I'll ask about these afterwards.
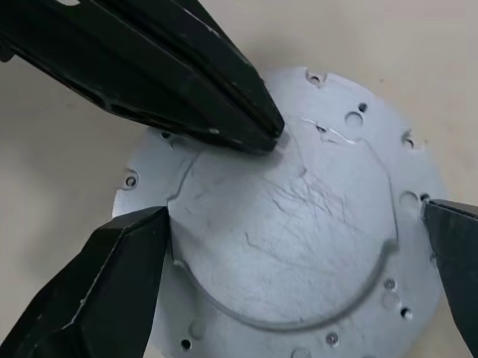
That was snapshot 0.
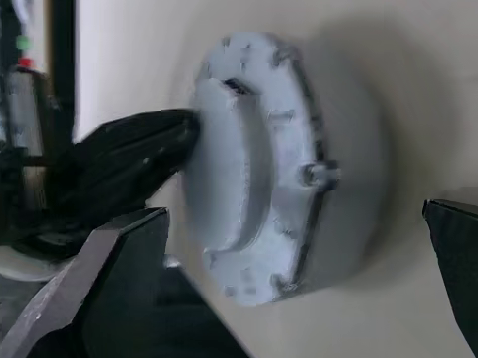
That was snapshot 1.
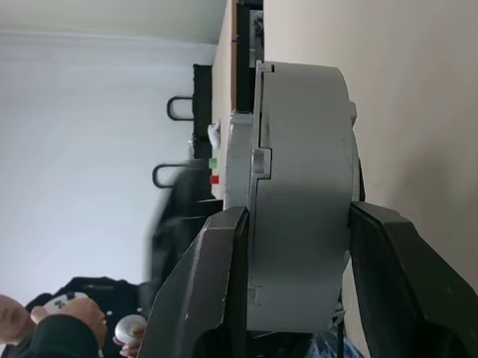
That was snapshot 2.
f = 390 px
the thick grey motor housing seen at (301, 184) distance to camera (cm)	9
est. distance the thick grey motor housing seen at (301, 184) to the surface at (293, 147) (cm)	1
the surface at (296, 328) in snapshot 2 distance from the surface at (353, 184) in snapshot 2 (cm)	5
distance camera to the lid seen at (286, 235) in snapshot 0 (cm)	10
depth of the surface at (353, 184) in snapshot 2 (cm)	10
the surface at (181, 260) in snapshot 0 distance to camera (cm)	10
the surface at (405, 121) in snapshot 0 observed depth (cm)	11
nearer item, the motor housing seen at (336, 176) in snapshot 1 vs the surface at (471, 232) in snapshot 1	surface at (471, 232) in snapshot 1
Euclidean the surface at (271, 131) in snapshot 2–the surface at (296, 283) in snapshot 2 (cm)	4
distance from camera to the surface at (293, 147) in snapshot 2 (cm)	10
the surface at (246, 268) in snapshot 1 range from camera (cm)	13
